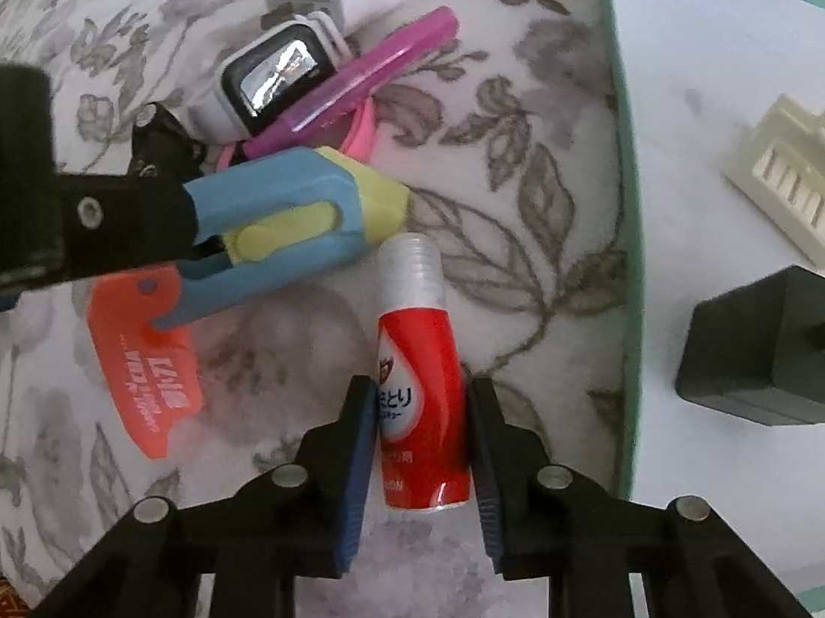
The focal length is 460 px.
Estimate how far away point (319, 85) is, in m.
0.129
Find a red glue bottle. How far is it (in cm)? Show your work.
Location: (422, 397)
Edge pixels: (379, 374), (460, 369)
Size in the image = sqrt((460 - 379)^2 + (374 - 369)^2) = 81 px
Real size ≈ 2.0 cm
Depth = focal length * real size / size in the image = 460 * 2.0 / 81 = 11.4 cm
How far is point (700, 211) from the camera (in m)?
0.126
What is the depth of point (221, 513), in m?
0.067
